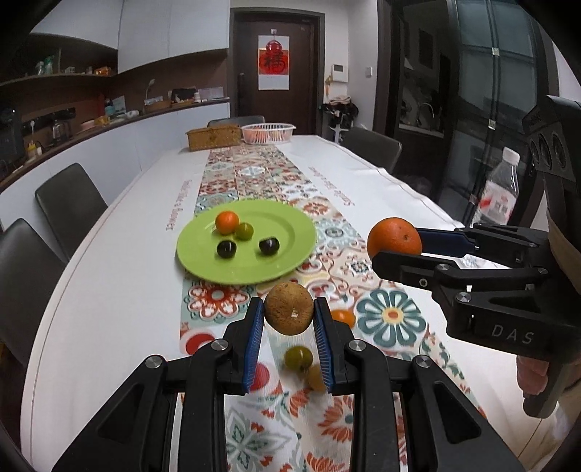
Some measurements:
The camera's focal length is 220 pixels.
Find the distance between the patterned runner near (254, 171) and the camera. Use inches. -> Approximately 25 inches
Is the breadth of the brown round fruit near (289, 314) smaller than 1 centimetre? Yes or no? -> No
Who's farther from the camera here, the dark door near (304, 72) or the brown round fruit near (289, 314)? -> The dark door
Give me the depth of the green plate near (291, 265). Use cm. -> Approximately 28 centimetres
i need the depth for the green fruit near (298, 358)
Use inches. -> Approximately 7 inches
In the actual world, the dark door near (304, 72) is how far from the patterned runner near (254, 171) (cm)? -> Approximately 208 centimetres
